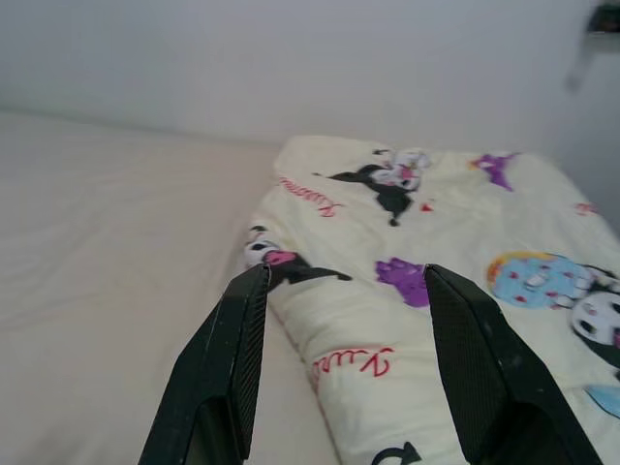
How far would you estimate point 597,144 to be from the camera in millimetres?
901

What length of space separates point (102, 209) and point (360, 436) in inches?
26.30

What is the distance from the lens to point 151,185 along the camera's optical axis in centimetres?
84.4

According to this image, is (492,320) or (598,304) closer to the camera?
(492,320)

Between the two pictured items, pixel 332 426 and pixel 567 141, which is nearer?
pixel 332 426

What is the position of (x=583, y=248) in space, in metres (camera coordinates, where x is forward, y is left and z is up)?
(0.637, -0.445, -0.034)

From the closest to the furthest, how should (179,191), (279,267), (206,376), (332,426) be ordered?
(206,376) < (332,426) < (279,267) < (179,191)

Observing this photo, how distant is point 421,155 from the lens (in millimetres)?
851

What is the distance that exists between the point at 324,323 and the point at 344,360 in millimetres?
52

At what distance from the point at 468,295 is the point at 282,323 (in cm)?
46.8

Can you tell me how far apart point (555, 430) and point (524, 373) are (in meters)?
0.010

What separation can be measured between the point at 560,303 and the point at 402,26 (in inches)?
24.61

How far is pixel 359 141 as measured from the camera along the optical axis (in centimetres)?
89.0

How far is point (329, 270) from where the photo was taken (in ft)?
1.641

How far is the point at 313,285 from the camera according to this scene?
1.601 feet

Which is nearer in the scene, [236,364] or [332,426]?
[236,364]

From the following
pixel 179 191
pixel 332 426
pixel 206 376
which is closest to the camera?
pixel 206 376

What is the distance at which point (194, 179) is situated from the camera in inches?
34.00

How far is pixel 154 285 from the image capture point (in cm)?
61.3

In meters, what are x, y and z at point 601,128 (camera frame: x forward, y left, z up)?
(0.883, -0.656, 0.223)

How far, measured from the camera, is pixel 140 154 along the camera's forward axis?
0.940 metres

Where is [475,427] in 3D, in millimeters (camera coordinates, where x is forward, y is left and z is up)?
(76, -32, -39)
